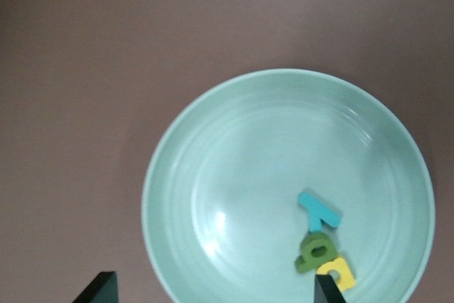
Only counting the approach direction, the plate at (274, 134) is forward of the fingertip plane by 9 centimeters.
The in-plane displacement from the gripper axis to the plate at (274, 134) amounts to 4 centimeters to the right and 7 centimeters up.
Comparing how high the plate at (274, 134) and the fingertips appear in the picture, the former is higher.
